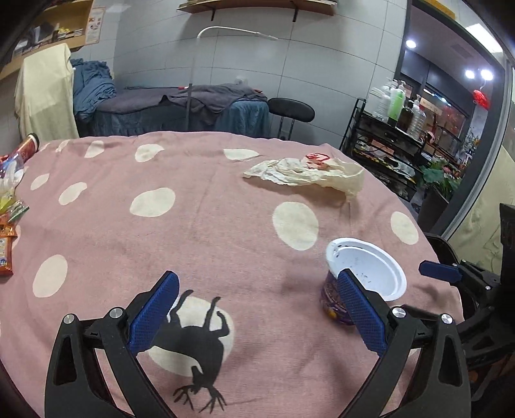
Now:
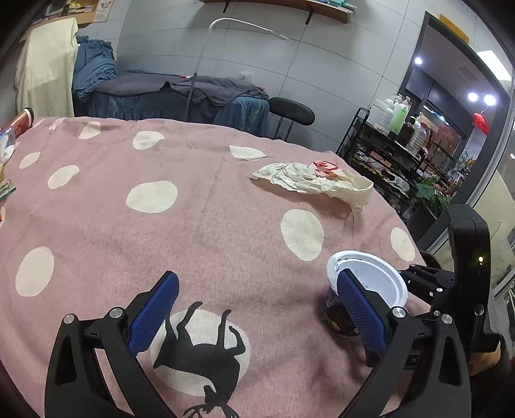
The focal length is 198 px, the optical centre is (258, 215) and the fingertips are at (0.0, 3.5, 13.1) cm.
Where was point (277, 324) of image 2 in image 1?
[265, 309]
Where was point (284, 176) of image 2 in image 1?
[275, 171]
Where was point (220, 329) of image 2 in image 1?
[208, 314]
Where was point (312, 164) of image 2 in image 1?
[304, 157]
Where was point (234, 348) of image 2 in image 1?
[219, 330]
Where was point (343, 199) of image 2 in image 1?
[336, 188]
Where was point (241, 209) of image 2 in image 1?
[233, 206]
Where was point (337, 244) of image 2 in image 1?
[333, 233]
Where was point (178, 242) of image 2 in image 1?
[174, 240]
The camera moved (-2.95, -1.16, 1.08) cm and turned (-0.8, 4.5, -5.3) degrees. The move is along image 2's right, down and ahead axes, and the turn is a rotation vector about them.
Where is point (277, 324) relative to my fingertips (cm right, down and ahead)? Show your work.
In image 1: (265, 309)
Lens distortion: too large to triangulate
Depth by eye ~ 14.5 cm
Right of the camera ~ 1.6 cm
Down from the camera ~ 8.9 cm
Offset = (right, down, depth) - fingertips = (1.6, 8.9, 14.5) - (0.0, 3.5, 13.1) = (1.6, 5.4, 1.4) cm
Would closing now pinch that exact spot? no
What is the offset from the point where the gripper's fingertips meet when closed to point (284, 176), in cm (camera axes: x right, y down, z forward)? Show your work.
In image 1: (275, 171)
Lens distortion: small
Corrected for the turn = (275, 171) rotated by (0.8, -4.5, 5.3) degrees = (264, 169)
Parallax in x = 264 - 284 = -20 px
Pixels from centre = 264 - 258 = 6 px
Depth = (focal length * move right - pixels from centre * move ahead) / parallax = (198 * (-2.95) - 6 * 1.08) / (-20) = (-584.1 - 6.48) / (-20) = -590.58 / (-20) = 29.5 cm
Right of the camera ~ 4.0 cm
Down from the camera ~ -6.0 cm
Offset = (right, down, depth) - fingertips = (4.0, -6.0, 29.5) - (0.0, 3.5, 13.1) = (4.0, -9.5, 16.4) cm
Would closing now pinch that exact spot? no
